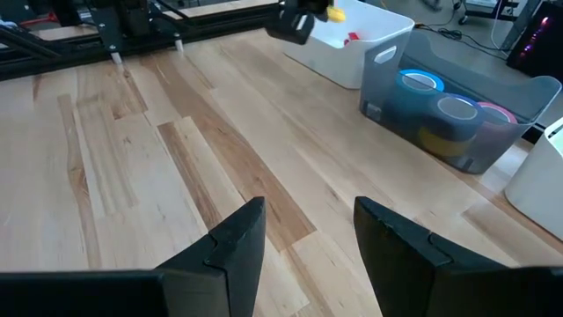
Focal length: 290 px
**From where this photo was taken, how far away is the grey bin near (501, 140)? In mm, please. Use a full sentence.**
The grey bin near (501, 140) is at a depth of 287 millimetres.

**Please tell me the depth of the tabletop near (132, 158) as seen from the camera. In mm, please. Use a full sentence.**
From the lens, the tabletop near (132, 158) is about 326 millimetres away.

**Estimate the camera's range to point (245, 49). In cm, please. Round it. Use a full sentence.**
Point (245, 49) sits 54 centimetres from the camera.

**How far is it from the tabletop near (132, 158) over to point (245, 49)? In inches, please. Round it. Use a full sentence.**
Taking depth into account, the tabletop near (132, 158) and point (245, 49) are 12 inches apart.

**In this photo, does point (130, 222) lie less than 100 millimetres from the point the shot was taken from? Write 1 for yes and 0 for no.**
0

